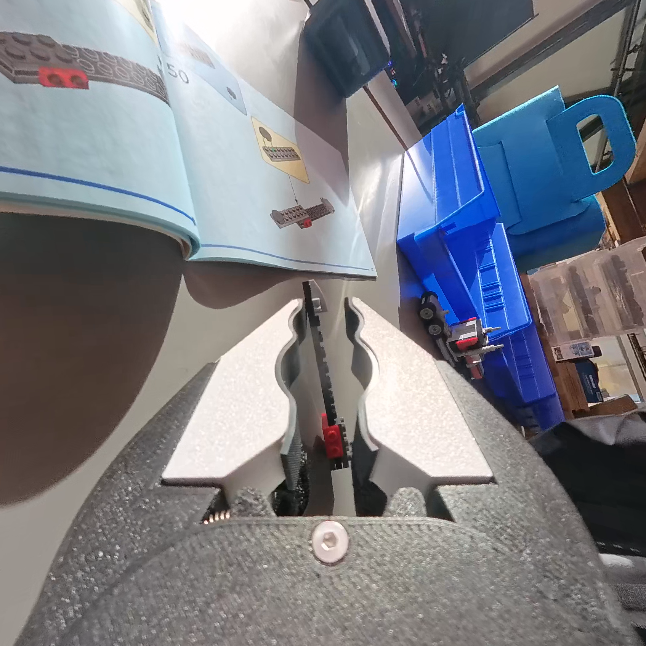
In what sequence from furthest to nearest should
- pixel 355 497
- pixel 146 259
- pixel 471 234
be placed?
pixel 471 234, pixel 355 497, pixel 146 259

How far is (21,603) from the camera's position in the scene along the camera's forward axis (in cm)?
7.0

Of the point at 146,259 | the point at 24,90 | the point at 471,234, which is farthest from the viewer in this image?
the point at 471,234

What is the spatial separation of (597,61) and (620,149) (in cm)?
595.0

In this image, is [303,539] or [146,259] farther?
[146,259]

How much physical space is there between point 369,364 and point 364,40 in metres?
0.36

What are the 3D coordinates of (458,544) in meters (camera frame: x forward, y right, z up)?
(0.048, 0.022, -0.036)

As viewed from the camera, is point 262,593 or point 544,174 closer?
point 262,593

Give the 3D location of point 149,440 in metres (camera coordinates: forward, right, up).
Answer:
(0.071, -0.040, -0.028)

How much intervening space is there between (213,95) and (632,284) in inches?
78.29

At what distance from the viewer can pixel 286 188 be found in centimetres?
21.0

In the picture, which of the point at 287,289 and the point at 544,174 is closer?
the point at 287,289

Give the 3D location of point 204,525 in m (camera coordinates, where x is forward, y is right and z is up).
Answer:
(0.052, -0.020, -0.035)

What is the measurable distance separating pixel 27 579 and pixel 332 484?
0.12 meters

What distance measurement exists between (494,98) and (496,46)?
2.351ft

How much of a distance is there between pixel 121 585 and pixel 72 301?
8.4cm

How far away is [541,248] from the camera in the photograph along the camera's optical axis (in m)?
0.65

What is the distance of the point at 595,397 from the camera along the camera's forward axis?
1.41 meters

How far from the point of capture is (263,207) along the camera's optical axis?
0.18 metres

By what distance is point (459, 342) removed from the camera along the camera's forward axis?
14.15 inches

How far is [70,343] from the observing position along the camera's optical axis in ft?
0.30

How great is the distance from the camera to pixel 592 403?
4.936 feet

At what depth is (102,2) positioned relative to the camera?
3.94 inches
